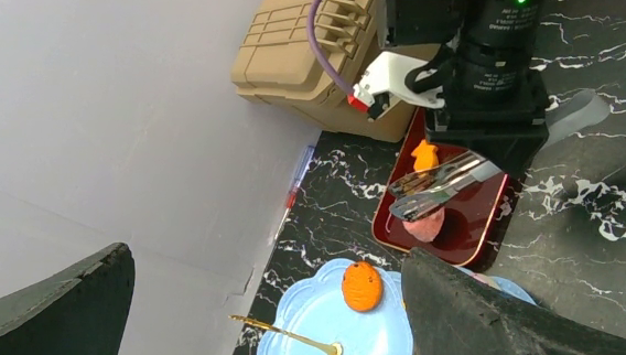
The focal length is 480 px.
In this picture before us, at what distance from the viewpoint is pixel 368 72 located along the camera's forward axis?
1.466 ft

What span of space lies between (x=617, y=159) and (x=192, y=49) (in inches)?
23.06

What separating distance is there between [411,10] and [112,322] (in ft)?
0.993

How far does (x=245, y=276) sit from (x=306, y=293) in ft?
1.412

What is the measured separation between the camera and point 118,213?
709 mm

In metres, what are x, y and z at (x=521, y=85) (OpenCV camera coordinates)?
(0.170, -0.075, 0.406)

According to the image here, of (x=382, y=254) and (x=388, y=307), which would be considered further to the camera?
(x=382, y=254)

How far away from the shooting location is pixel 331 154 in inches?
32.79

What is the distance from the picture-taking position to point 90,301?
10.9 centimetres

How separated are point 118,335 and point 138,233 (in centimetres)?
64.1

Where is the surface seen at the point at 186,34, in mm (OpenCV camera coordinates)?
(-200, -224, 743)

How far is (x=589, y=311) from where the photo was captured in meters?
0.465

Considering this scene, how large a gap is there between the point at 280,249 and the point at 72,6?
49.9 cm

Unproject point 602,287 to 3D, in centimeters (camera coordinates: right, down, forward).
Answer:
(27.2, 10.4, 46.6)

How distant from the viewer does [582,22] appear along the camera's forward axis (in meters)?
0.591

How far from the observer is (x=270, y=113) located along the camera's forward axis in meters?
0.841

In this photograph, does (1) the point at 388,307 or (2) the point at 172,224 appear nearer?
(1) the point at 388,307

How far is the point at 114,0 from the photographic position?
0.677 m

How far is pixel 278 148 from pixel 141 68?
0.889ft

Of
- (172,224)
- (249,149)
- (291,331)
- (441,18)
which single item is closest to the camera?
(441,18)

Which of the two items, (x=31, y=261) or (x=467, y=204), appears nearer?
(x=467, y=204)

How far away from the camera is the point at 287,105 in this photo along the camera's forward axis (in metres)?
0.710

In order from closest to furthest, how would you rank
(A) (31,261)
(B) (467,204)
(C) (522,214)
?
(C) (522,214) → (B) (467,204) → (A) (31,261)
